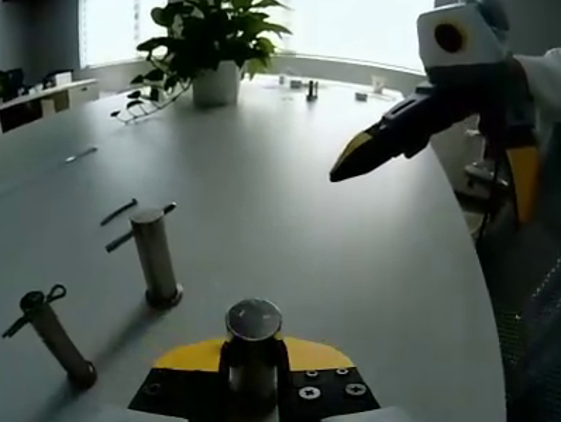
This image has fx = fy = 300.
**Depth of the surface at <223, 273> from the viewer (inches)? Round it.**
8 inches

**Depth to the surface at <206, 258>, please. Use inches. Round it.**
9 inches

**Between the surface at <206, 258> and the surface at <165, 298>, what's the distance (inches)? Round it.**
2 inches

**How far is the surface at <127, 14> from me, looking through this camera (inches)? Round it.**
103 inches

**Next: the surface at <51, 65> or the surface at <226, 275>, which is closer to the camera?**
The surface at <226, 275>

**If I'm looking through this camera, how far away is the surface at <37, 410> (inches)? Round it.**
4 inches

